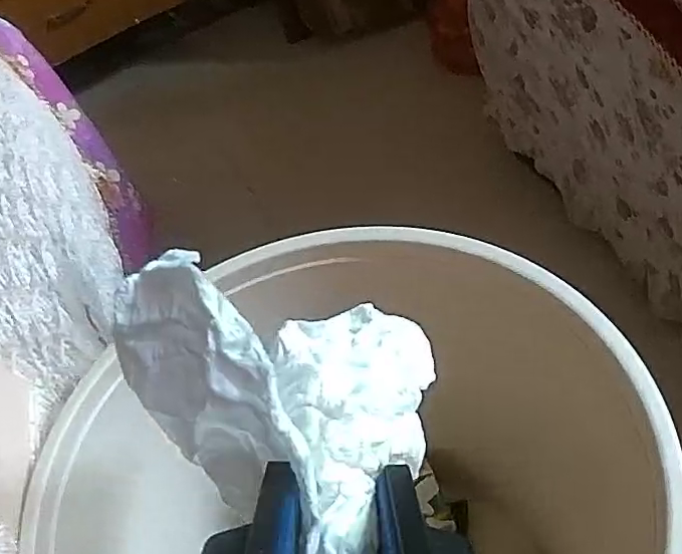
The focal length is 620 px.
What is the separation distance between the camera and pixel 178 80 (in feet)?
4.362

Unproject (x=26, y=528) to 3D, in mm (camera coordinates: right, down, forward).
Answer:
(-133, 105, 221)

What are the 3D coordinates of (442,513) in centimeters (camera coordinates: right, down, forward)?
(7.0, 16.1, 39.8)

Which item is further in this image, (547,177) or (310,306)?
(547,177)

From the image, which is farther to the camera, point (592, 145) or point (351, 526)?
point (592, 145)

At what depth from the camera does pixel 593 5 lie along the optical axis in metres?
0.460

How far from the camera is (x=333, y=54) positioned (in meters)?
1.216

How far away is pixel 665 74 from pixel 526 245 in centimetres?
36.0

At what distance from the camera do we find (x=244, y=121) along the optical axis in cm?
112.2

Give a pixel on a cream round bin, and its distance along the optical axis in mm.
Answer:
(653, 412), 196 mm

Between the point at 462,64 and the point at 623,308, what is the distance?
1.879 feet

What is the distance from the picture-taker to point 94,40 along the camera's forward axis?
4.110ft

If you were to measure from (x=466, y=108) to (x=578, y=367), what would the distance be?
0.805 m

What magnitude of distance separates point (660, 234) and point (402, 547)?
540mm

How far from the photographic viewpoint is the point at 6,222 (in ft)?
1.173

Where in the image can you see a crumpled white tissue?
(321, 412)

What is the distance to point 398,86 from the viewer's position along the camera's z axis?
1068 millimetres

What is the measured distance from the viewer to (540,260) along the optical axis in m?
0.727

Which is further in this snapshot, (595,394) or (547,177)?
(547,177)
